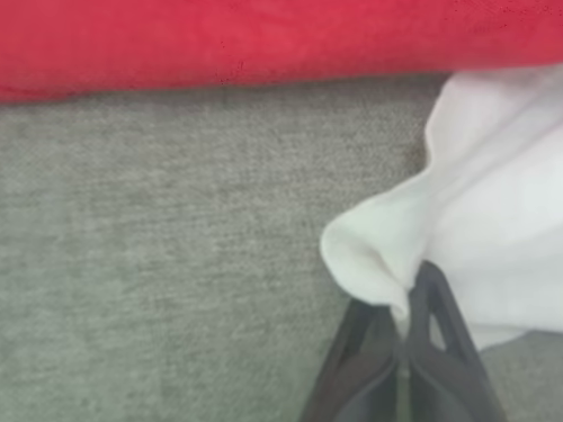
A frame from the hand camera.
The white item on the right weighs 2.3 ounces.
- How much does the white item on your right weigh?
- The white item weighs 2.3 ounces.
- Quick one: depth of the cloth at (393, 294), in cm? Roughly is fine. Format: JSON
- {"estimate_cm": 9}
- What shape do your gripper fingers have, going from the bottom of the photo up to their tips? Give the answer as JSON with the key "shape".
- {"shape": "tapered"}
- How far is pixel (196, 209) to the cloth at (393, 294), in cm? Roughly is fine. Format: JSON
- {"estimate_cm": 4}
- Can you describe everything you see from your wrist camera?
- I see a grey, woven-looking surface with a red, fabric-like strip running across the top. A white piece of thin cloth lies on the right, and my dark gripper fingers reach up from the bottom to its edge. The view is a little blurry.
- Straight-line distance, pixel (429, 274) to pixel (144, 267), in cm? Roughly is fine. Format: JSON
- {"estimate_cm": 5}
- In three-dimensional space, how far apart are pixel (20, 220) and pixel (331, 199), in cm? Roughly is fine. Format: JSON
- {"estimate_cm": 5}
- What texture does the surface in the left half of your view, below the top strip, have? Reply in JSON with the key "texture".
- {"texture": "woven"}
